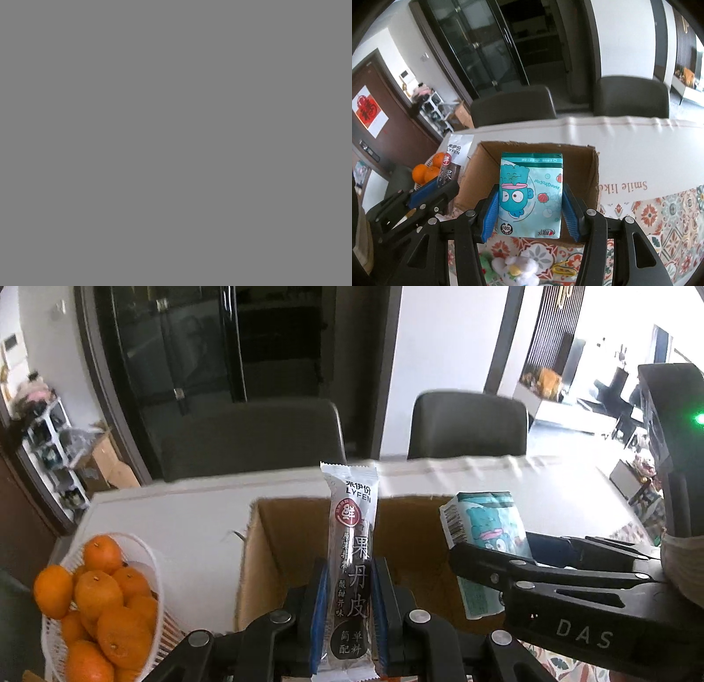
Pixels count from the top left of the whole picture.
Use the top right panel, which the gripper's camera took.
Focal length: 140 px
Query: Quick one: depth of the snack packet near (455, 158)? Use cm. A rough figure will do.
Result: 13
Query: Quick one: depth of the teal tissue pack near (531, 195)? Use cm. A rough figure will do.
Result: 10
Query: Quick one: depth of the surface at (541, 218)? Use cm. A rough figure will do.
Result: 10
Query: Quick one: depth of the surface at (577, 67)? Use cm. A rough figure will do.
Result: 116
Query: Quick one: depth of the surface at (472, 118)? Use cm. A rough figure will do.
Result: 58
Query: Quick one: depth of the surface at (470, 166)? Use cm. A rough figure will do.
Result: 25
